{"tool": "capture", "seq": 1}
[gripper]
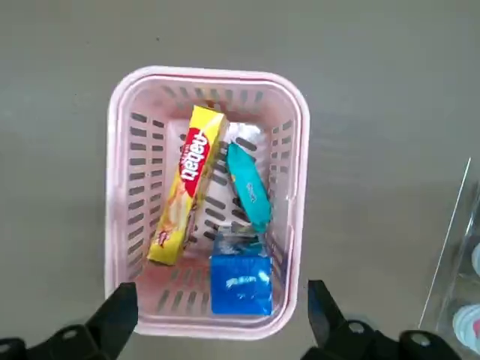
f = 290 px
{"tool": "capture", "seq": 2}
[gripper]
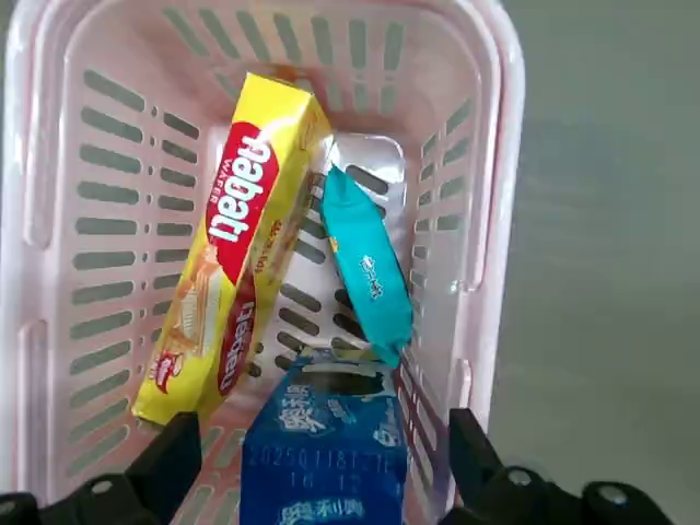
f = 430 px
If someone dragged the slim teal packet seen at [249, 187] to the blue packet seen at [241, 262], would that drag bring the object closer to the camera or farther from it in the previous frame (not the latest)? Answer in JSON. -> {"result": "closer"}
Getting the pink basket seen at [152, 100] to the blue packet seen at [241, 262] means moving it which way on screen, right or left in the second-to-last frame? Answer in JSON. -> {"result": "right"}
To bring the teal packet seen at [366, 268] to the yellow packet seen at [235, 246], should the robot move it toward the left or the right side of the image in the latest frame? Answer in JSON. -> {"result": "left"}
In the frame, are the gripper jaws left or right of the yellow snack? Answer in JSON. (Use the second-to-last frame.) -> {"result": "right"}
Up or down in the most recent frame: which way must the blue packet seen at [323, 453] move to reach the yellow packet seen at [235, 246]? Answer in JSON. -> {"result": "up"}
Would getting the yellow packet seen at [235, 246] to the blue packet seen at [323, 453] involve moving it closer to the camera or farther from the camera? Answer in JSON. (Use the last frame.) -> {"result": "closer"}
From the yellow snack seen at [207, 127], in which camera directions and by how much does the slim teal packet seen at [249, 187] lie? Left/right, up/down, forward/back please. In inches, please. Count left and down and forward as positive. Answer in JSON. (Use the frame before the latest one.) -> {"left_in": -2.0, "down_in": 2.8, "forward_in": 2.2}
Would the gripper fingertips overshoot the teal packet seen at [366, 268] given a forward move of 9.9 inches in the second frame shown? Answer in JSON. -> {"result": true}
